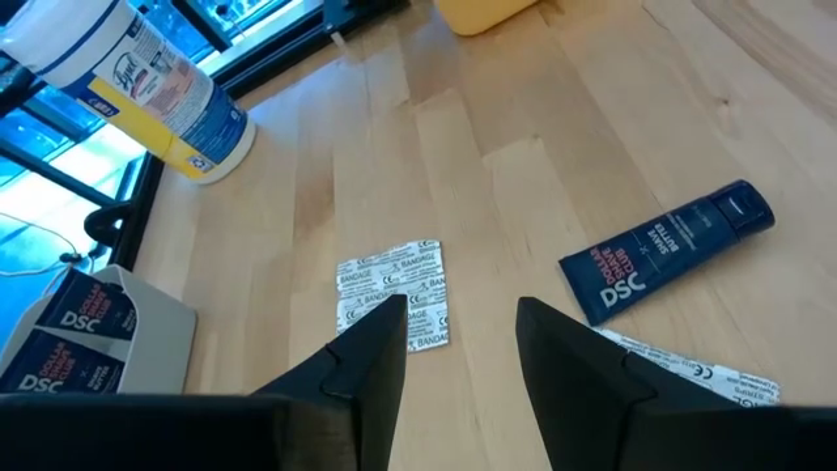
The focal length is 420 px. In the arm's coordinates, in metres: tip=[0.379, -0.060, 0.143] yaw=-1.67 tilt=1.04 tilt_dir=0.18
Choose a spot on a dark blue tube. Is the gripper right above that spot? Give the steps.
Dark blue tube: pixel (620, 270)
Where the gripper would land: (565, 428)
Gap right in the picture ≈ 0.048 m
Gap up in the picture ≈ 0.075 m
Picture right, in the arm's axes = (cos(yaw), sin(yaw)) = (cos(-1.67), sin(-1.67)) = (-0.099, -0.995)
Picture up, in the arm's axes = (-sin(yaw), cos(yaw)) = (0.995, -0.099)
Move = gap right · picture right + gap up · picture up = 0.048 · (-0.099, -0.995) + 0.075 · (0.995, -0.099) = (0.070, -0.055) m
New position = tip + move = (0.379, -0.060) + (0.070, -0.055) = (0.449, -0.115) m
Distance to move = √(0.070² + (-0.055)²) = 0.089 m
Lined up (within 0.02 m)? 0.089 ≥ 0.02, so no
